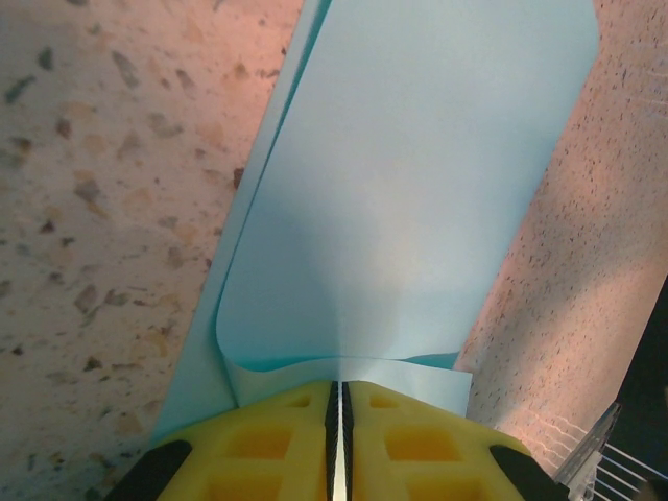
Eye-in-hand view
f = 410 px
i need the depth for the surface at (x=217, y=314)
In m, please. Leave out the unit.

0.066

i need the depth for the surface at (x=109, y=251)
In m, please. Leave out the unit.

0.052

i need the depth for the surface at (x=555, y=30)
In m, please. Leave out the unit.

0.112

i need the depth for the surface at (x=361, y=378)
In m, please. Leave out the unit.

0.100

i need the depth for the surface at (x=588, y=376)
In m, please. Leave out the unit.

0.318

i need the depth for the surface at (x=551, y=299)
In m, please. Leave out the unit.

0.187

